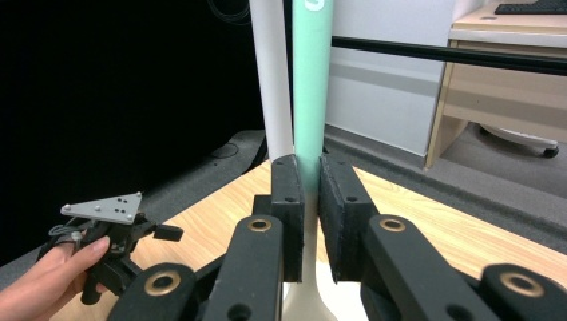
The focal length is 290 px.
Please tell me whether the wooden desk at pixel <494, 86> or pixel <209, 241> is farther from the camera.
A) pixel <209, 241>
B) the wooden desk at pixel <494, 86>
B) the wooden desk at pixel <494, 86>
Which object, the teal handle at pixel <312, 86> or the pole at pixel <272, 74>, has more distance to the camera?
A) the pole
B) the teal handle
A) the pole
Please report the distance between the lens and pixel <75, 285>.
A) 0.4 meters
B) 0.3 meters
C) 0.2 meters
A) 0.4 meters
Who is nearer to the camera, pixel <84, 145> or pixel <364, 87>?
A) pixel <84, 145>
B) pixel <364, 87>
A) pixel <84, 145>
